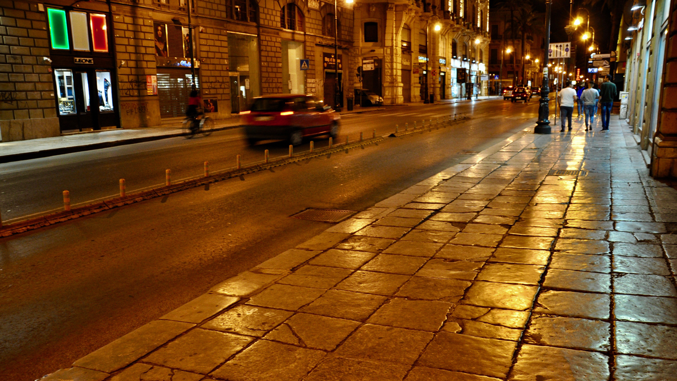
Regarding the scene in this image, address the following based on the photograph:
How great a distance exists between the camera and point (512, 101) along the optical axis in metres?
59.6

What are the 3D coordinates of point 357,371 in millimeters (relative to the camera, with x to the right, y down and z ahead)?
(125, 1164, 3430)

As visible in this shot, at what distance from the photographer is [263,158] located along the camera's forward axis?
14.6 meters

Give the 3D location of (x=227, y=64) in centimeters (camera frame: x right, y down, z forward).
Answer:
(-667, -757, 3209)

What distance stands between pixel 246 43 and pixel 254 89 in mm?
2962

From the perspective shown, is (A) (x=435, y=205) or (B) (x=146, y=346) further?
(A) (x=435, y=205)

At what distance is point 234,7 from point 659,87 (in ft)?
85.9

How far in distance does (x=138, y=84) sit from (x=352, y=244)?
22.9 m

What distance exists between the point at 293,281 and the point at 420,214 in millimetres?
3270

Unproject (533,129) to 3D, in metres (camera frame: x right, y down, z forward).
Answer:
(8.31, -2.59, 22.67)

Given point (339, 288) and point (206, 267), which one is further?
point (206, 267)

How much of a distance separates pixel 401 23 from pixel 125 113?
37801 millimetres

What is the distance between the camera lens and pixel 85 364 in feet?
12.0

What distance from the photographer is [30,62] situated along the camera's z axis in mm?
21219

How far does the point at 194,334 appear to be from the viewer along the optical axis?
4035 mm

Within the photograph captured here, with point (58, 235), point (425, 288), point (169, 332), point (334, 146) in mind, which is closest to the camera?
point (169, 332)

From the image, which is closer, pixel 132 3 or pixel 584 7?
pixel 132 3

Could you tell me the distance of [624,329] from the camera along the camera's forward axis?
393 cm

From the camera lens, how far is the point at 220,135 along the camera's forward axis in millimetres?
22594

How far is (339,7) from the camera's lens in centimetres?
4572

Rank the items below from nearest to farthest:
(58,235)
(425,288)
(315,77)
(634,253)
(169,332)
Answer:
(169,332)
(425,288)
(634,253)
(58,235)
(315,77)

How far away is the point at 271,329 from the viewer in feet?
13.4

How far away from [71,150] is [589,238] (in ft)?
54.7
